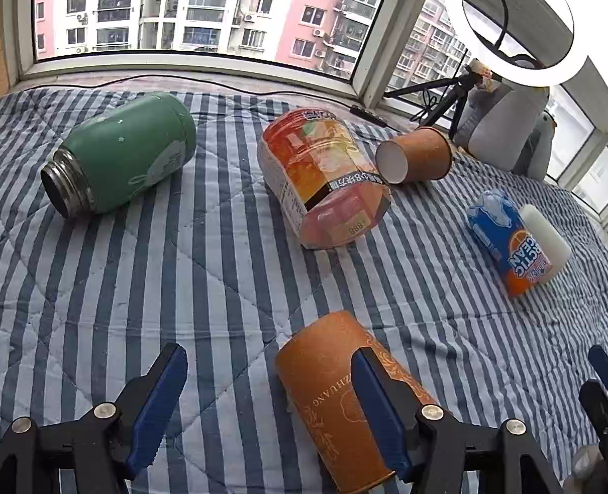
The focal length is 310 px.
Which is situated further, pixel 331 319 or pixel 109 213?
pixel 109 213

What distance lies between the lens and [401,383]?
87mm

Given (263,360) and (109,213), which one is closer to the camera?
(263,360)

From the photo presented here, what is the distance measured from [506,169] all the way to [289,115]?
0.61 m

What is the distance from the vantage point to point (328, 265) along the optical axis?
0.26m

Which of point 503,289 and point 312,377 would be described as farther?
point 503,289

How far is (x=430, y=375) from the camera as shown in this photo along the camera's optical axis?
0.22 m

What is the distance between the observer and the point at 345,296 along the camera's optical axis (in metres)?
0.24

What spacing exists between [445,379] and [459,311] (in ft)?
0.25

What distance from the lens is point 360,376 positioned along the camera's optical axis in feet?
0.33

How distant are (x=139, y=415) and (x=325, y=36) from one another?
63.1 cm

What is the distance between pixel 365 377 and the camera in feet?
0.31

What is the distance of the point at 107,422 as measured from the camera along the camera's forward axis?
5.8 centimetres

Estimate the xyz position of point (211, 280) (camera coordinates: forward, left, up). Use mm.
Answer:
(210, 65, -24)

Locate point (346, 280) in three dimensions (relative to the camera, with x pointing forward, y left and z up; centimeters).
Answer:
(25.0, -3.5, -2.7)

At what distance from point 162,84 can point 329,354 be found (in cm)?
46.7

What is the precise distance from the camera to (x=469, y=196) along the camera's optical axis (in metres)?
0.44
